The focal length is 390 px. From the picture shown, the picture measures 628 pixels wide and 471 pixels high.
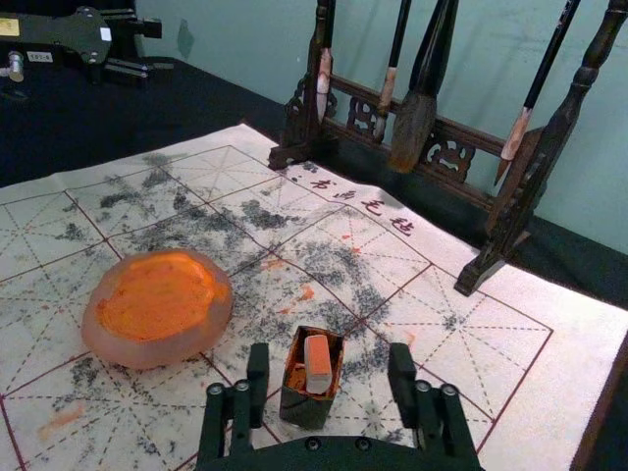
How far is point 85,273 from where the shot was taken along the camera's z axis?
0.294m

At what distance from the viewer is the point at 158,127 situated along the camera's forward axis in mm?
518

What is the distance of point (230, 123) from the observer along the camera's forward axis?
0.551 m

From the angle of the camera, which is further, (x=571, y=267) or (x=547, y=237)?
(x=547, y=237)

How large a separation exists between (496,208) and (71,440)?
12.43 inches

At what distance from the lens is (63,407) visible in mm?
210

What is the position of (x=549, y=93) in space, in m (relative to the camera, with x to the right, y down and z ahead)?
(0.230, -0.138, 0.371)

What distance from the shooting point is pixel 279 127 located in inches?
21.70

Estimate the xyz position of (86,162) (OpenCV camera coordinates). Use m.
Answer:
(-0.250, -0.082, 0.427)

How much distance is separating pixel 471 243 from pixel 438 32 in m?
0.185

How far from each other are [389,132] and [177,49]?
0.593 metres

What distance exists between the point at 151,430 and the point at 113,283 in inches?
4.28

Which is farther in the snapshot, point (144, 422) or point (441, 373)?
point (441, 373)

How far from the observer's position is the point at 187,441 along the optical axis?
0.201 meters

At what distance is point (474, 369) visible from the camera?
0.250 metres

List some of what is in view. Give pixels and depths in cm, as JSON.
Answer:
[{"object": "orange-ended block", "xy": [316, 366], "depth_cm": 16.7}]

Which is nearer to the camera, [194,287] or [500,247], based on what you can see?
[194,287]

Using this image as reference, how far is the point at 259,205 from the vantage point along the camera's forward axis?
388 millimetres
